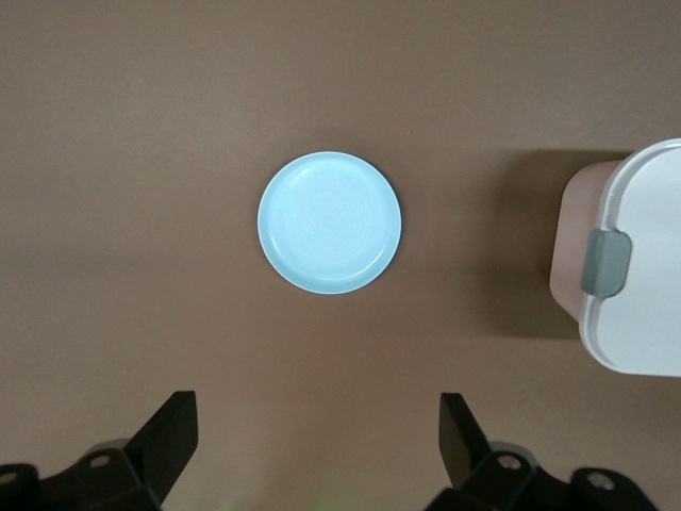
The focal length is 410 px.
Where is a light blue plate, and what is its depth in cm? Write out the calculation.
Location: (330, 220)
Edges: (258, 223), (400, 223)
Size in pixels = 400 - 258 = 142 px
Physical size ≈ 18.6 cm
Distance from the camera = focal length · physical size / size in pixels = 410 · 18.6 / 142 = 53.7 cm
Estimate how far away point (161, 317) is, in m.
0.591
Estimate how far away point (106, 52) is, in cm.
50.9
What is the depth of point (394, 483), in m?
0.647
